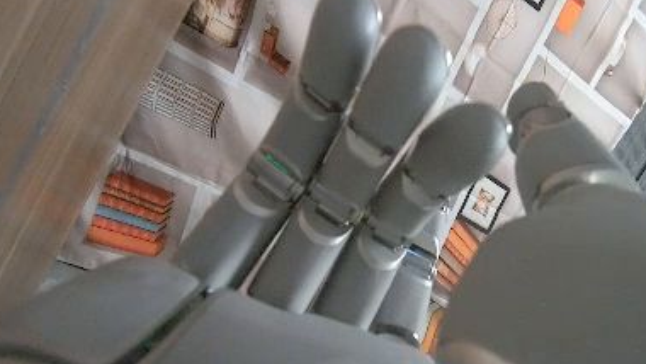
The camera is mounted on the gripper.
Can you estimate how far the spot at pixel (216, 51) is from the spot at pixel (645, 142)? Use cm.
173 centimeters
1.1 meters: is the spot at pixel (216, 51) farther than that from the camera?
nope
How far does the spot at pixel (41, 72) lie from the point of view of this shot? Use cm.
38 centimeters
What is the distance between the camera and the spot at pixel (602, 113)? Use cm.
77 centimeters
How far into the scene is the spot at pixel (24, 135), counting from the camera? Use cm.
40 centimeters
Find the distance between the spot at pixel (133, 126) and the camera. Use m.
0.68 meters
